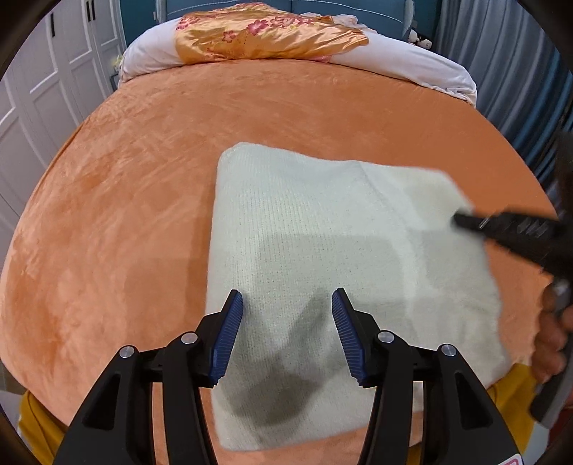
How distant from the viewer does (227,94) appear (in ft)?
1.35

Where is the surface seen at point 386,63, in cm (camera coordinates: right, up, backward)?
(37.0, 66.6, -57.2)

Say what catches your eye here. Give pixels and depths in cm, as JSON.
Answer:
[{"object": "orange bed", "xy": [143, 179], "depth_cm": 26.4}, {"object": "cream knit", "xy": [322, 250], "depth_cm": 14.8}]

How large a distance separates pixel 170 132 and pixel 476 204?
548 mm

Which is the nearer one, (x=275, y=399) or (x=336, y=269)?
(x=275, y=399)

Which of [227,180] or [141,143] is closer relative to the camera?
[227,180]

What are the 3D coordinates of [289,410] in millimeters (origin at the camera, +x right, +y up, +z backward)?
(1, -99, -101)

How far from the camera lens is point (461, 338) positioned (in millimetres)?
127

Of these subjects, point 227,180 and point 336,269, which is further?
point 227,180

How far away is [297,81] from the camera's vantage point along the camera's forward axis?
0.46m

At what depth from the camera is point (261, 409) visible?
0.10 metres

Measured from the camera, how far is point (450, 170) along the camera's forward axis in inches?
12.15

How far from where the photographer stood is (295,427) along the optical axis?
0.316 feet

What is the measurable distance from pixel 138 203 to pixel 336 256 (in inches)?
9.99

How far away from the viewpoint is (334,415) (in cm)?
10.0

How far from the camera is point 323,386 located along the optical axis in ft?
0.36

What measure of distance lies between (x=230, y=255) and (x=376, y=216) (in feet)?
0.38

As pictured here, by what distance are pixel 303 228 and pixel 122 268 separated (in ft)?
0.66
